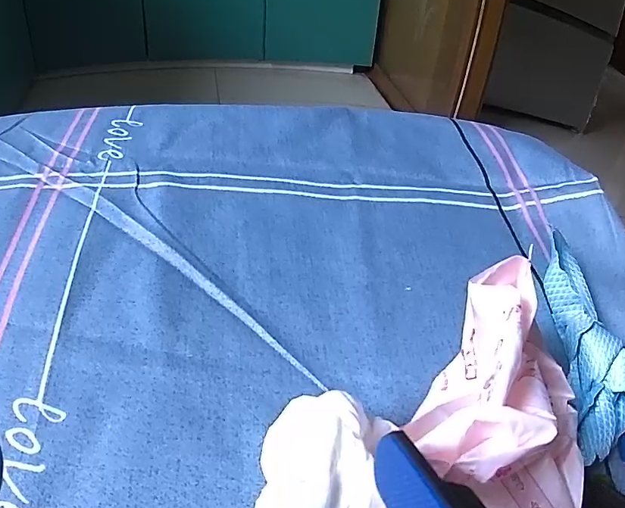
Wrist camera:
Which is at a greater distance from the camera, the surface at column 300, row 182 or the surface at column 323, row 400?

surface at column 300, row 182

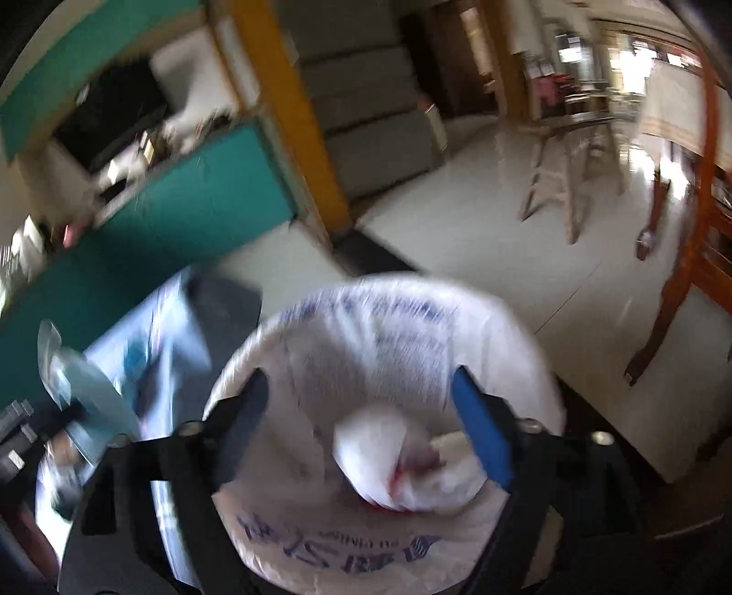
Which is at a greater distance from the camera, the surface at column 435, row 360 or the surface at column 488, row 281?

surface at column 488, row 281

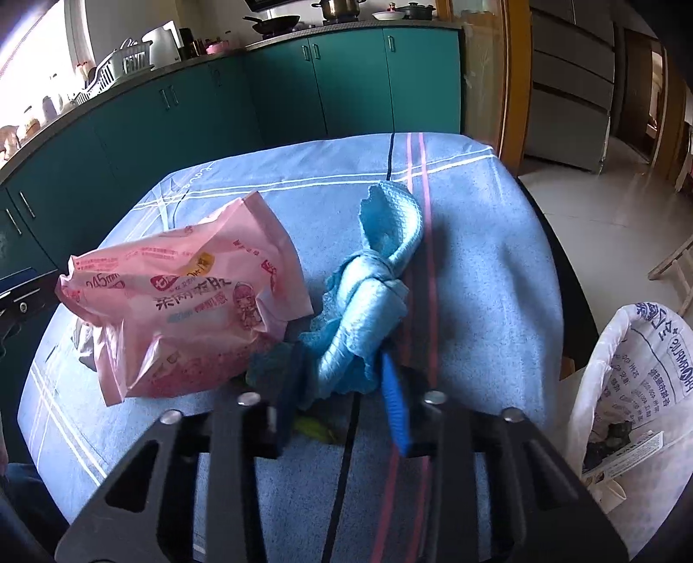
Which is at a greater distance from the camera, the surface at column 344, row 127 or the surface at column 470, row 140?

surface at column 344, row 127

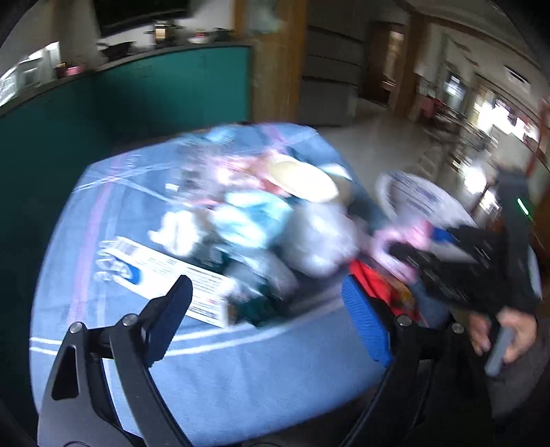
Which is at a greater distance from the camera, the surface at column 261, row 84 or the surface at column 220, row 344?

surface at column 261, row 84

